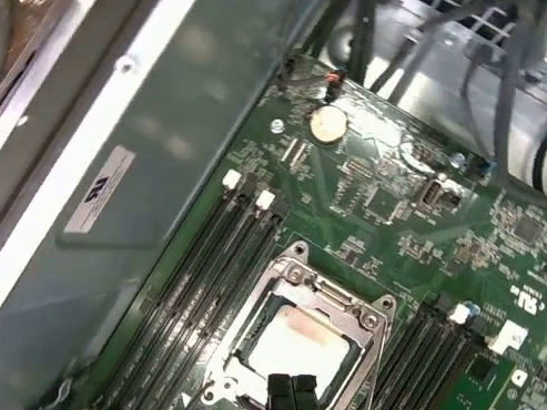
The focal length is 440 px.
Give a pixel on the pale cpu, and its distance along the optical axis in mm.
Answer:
[295,342], 228 mm

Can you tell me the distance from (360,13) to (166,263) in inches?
7.15

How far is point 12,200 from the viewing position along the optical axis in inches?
3.70

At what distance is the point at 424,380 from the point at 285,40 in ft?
0.638

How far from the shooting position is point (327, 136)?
24.1 cm

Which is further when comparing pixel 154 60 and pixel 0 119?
pixel 0 119

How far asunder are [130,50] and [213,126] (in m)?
0.110

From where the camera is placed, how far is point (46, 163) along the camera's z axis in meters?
0.095

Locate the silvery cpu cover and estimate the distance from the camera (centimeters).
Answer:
[355, 314], 23.4 centimeters

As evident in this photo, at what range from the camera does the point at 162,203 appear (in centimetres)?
19.8

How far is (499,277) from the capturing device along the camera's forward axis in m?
0.238

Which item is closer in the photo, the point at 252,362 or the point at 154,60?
the point at 154,60

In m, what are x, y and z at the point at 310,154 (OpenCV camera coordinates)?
(0.020, -0.028, 0.246)

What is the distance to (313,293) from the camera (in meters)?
0.232

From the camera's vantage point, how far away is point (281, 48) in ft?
0.777

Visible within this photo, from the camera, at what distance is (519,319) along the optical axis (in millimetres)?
236

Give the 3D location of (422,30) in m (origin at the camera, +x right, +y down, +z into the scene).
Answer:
(0.087, -0.102, 0.264)

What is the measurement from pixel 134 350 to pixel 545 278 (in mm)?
227

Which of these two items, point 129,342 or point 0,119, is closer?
point 129,342
